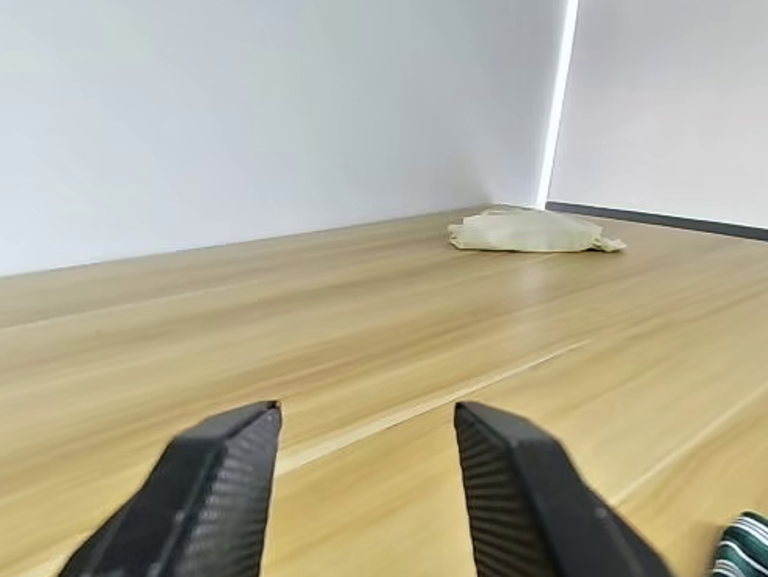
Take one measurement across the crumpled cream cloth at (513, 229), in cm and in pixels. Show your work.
Real span ~ 20.2 cm
Edges: (448, 229), (603, 229)
Span in pixels = 603 - 448 = 155 px
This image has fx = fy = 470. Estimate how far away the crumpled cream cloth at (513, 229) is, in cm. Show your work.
Distance from the camera = focal length * real span / span in pixels = 470 * 20.2 / 155 = 61.3 cm
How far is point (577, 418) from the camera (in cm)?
30.0
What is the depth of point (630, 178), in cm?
84.7
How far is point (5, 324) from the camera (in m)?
0.439
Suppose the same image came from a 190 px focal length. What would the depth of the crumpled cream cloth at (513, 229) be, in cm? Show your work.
Distance from the camera = focal length * real span / span in pixels = 190 * 20.2 / 155 = 24.8 cm
